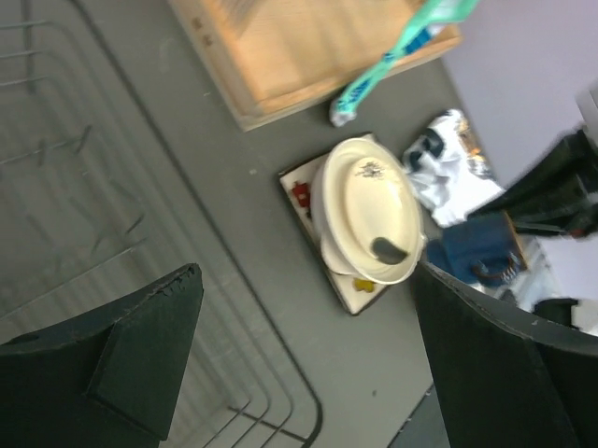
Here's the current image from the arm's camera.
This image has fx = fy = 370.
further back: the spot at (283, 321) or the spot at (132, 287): The spot at (283, 321)
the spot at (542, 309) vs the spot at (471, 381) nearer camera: The spot at (471, 381)
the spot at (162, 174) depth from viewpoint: 38.5cm
